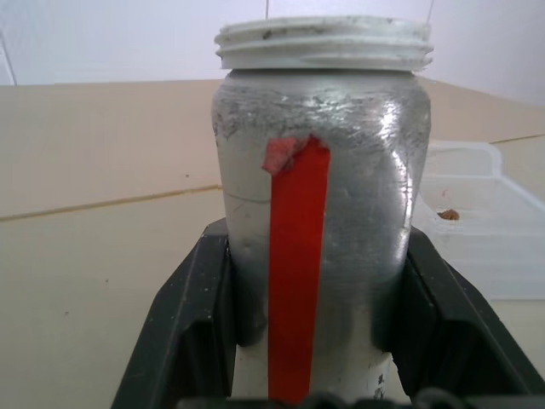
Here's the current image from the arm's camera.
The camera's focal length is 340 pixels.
Query: When you look at this picture and think about how far things are from the camera, which would you say is nearer, the surface at <271, 390> or the surface at <8, 230>?
Result: It's the surface at <271, 390>.
Query: Estimate the distance from the camera to the surface at <450, 193>. (Unit: centimeters)
Result: Approximately 24.5 cm.
Query: Estimate the distance from the camera to the surface at <301, 246>. (Unit: centimeters)
Result: I'd say 6.1 cm.
Query: Does the surface at <229, 303> sit beyond the 4 cm mark from the camera? Return a boolean.
Result: True
Query: Please tell me the depth of the surface at <375, 227> as seen from the camera. (Unit: centimeters)
Result: I'd estimate 6.1 cm.
Query: Measure the straight-line distance from the surface at <375, 227> to the surface at <450, 193>. (Unit: centimeters)
Result: Somewhere around 21.5 cm.
Query: I'm checking: the surface at <270, 396> further than 3.3 cm from the camera? Return a boolean.
Result: True
Query: How far is the surface at <270, 396> from the surface at <229, 303>? (Unit: centimeters)
Result: Estimated: 2.4 cm.
